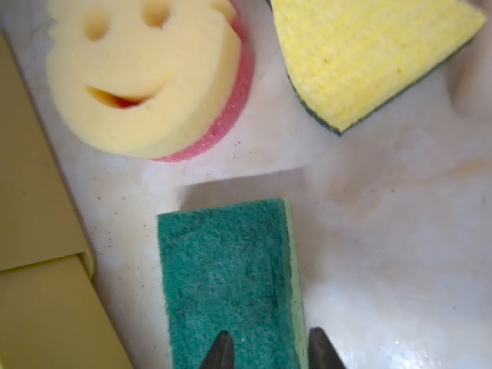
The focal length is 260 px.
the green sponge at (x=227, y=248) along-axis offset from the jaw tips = 4 centimeters
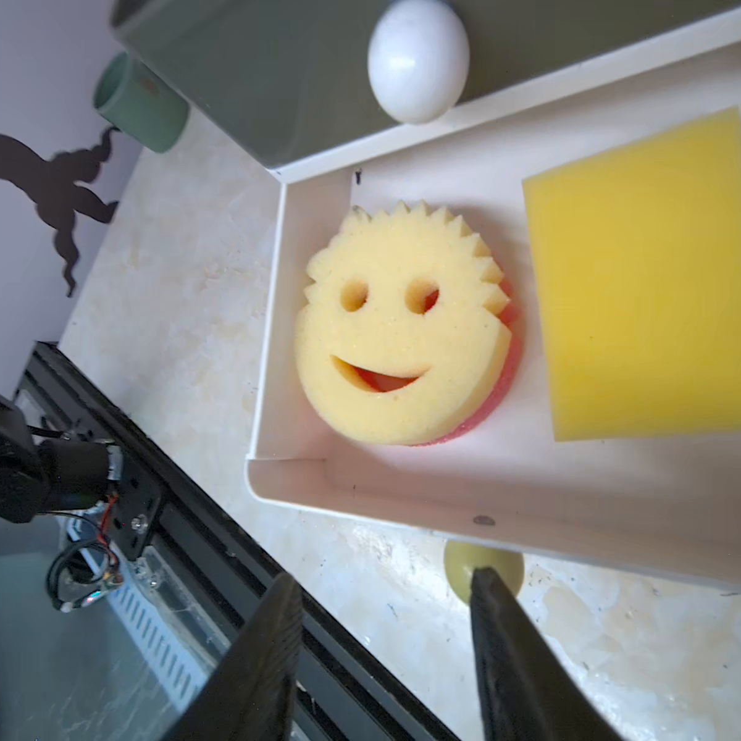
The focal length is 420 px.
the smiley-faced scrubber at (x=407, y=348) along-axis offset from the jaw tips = 9 centimeters
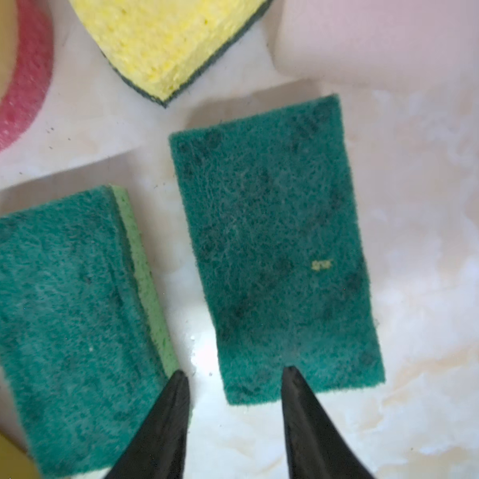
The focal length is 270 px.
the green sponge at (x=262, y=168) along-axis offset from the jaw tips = 4 centimeters
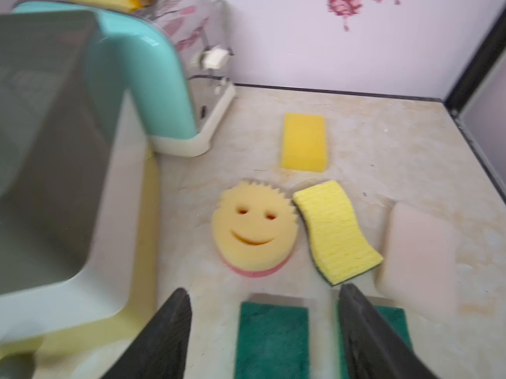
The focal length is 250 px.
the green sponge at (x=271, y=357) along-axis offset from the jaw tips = 7 centimeters
